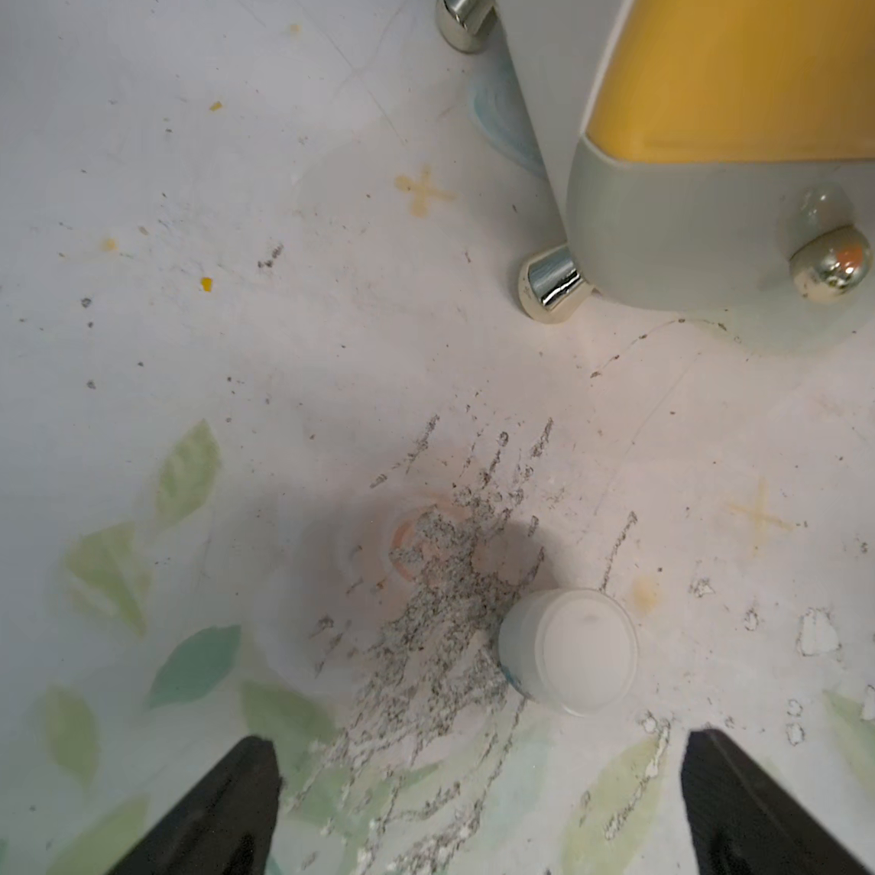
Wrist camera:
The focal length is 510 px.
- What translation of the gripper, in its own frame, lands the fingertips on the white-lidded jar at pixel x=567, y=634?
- 2.4 cm to the right, then 2.1 cm down, then 4.5 cm forward
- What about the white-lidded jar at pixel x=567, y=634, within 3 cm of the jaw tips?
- No
